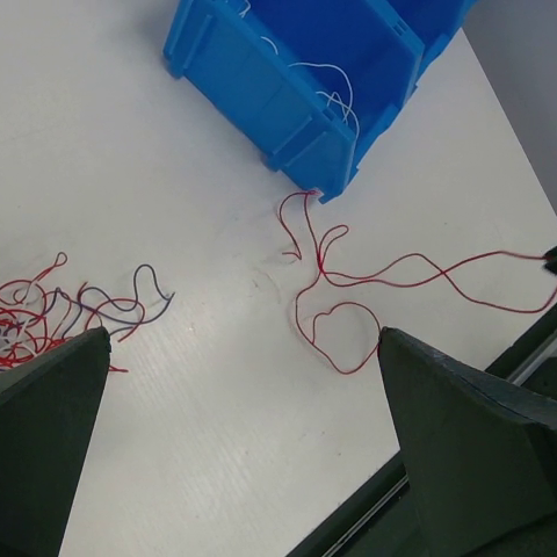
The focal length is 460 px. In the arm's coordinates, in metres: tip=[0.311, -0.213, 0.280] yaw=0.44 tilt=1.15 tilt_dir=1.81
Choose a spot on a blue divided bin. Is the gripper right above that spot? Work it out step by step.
Blue divided bin: pixel (284, 66)
Going straight down, the gripper lands at: (117, 369)
Offset right in the image ≈ 0.102 m
Offset up in the image ≈ 0.244 m
Image right, in the arm's axes = (cos(yaw), sin(yaw)) = (cos(0.44), sin(0.44)) = (0.905, 0.426)
Image up, in the arm's axes = (-sin(yaw), cos(yaw)) = (-0.426, 0.905)
Move = offset right · image right + offset up · image up = 0.102 · (0.905, 0.426) + 0.244 · (-0.426, 0.905) = (-0.012, 0.264) m
New position = tip + move = (0.311, -0.213) + (-0.012, 0.264) = (0.299, 0.051) m
Distance to move = √((-0.012)² + 0.264²) = 0.264 m
Lined up (within 0.02 m)? 0.264 ≥ 0.02, so no
